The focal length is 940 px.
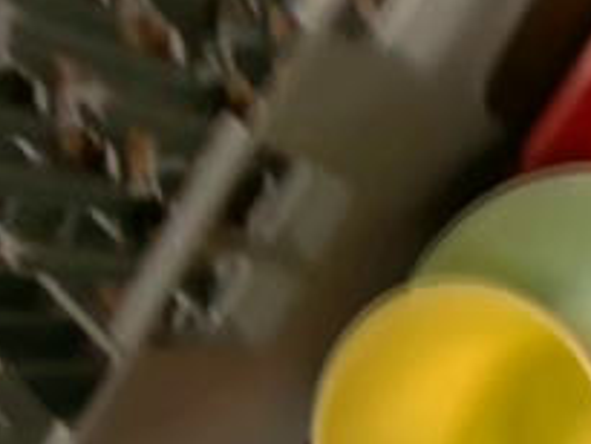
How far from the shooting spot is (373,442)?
0.775 ft

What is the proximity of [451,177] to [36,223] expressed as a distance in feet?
0.604

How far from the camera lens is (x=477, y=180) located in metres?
0.306

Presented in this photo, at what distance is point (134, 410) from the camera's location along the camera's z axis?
27.0 centimetres

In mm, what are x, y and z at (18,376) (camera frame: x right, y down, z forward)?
(-88, 51, 337)

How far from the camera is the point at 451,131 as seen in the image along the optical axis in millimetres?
285

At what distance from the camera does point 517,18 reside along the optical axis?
27.4 centimetres

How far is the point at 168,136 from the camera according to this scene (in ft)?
1.247

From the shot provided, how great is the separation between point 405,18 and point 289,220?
0.065 meters

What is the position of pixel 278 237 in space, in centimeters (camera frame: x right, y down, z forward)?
(-0.3, 0.5, 27.5)

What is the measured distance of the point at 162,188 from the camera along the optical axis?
383mm

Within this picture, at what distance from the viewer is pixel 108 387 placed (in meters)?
0.259

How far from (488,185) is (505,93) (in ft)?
0.115

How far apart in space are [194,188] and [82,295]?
16.2 cm

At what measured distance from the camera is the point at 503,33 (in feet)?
0.899

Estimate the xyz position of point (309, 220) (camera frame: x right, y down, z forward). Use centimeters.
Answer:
(0.5, 0.0, 27.5)

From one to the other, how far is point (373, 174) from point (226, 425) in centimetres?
9.2
